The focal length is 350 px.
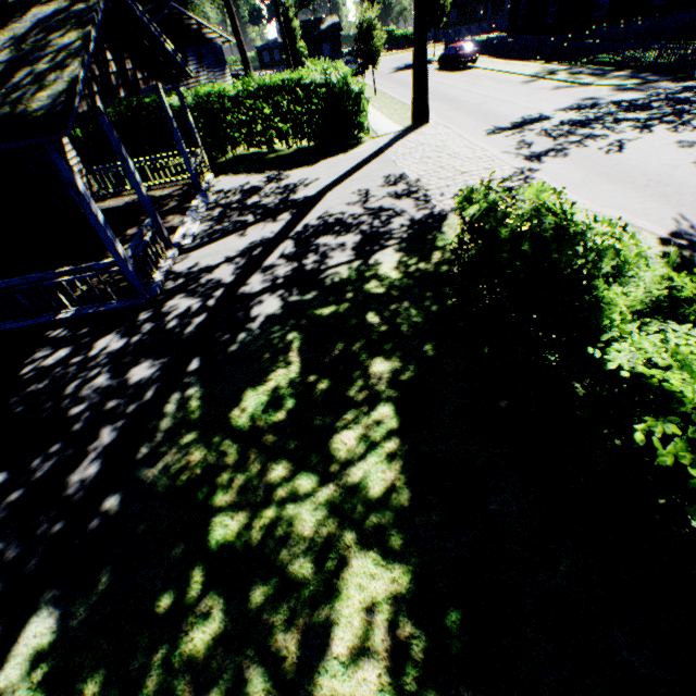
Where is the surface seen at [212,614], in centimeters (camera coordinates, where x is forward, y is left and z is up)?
(354, 138, -271)

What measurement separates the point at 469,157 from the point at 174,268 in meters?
10.8

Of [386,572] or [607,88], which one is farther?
[607,88]

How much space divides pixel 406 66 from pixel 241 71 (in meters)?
54.7

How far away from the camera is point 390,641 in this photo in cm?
320

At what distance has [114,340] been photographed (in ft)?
24.0

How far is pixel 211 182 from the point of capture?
1512cm

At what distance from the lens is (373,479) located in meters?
4.35

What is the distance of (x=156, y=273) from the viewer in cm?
880

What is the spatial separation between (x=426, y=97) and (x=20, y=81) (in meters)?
15.9

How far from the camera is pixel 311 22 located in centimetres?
6309

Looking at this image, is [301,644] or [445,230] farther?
[445,230]

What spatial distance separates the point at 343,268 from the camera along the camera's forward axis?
8.24 meters

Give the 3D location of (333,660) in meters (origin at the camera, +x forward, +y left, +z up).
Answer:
(3.16, 0.13, -2.84)

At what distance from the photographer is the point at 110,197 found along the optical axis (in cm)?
1511

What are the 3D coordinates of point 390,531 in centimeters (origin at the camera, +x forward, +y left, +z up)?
(388, -48, -205)

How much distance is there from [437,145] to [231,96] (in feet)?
31.5

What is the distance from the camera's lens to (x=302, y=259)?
8.83m

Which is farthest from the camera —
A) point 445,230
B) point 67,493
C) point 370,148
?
point 370,148

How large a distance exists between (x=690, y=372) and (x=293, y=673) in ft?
13.1

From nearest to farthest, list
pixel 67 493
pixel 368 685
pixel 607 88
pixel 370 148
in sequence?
pixel 368 685, pixel 67 493, pixel 370 148, pixel 607 88

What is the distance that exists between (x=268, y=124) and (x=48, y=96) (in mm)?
12190

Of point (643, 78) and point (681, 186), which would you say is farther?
point (643, 78)
